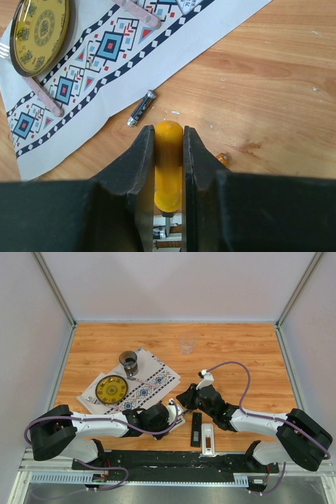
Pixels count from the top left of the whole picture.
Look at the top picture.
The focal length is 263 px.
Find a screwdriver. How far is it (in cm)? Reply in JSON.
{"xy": [169, 154], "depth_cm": 12.6}
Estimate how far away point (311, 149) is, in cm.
17.6
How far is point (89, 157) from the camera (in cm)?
30.4
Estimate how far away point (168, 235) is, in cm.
20.8
